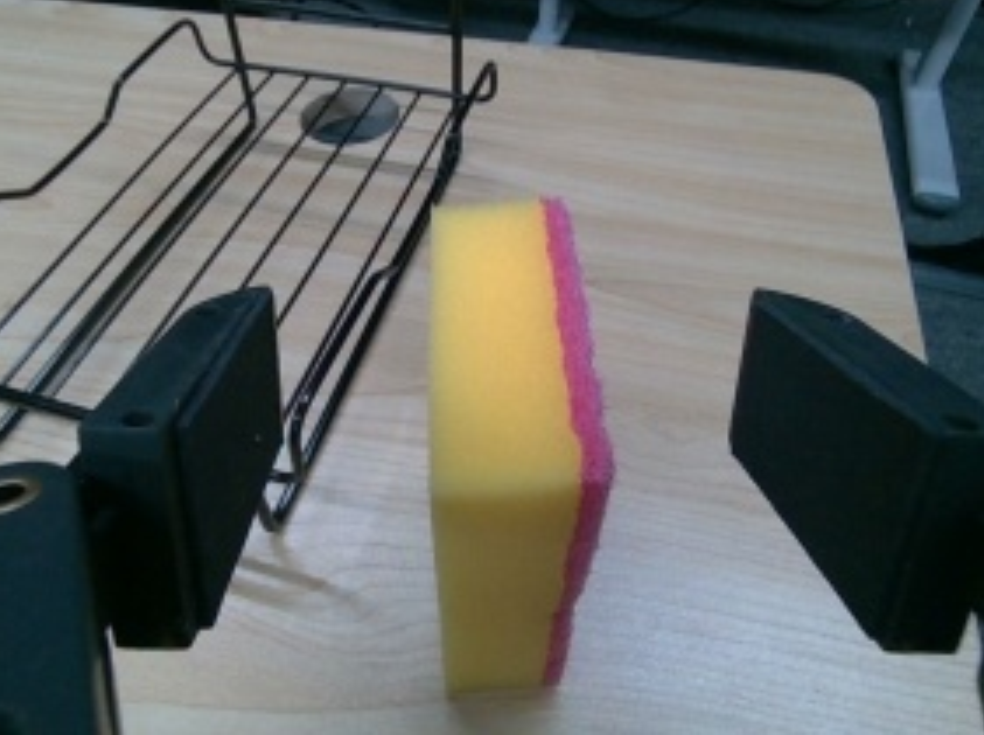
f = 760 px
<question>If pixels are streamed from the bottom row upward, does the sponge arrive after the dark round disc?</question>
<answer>no</answer>
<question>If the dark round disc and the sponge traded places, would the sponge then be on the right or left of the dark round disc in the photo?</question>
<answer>left</answer>
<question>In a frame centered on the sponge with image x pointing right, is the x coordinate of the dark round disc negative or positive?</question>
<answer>negative</answer>
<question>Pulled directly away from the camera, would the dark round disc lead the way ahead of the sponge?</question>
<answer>yes</answer>
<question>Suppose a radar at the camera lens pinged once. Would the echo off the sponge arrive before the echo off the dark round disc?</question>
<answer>yes</answer>
